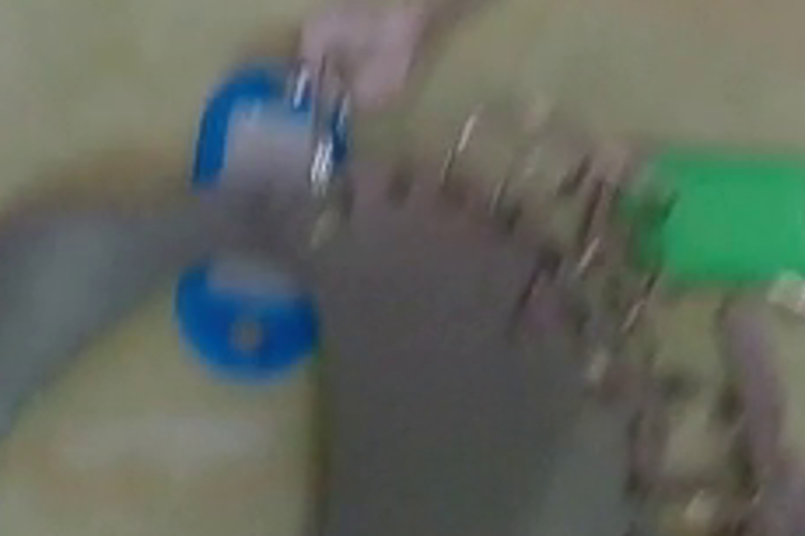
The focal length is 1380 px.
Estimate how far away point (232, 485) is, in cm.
19.9
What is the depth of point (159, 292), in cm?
20.3
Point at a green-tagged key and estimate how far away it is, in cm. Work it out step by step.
Location: (722, 218)
Endpoints: (749, 152), (749, 285)
Apparent size = 285 − 152 = 133 px
Real size ≈ 2.3 cm
Distance from the camera = focal length × real size ÷ apparent size = 1380 × 2.3 ÷ 133 = 23.9 cm
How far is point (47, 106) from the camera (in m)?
0.206
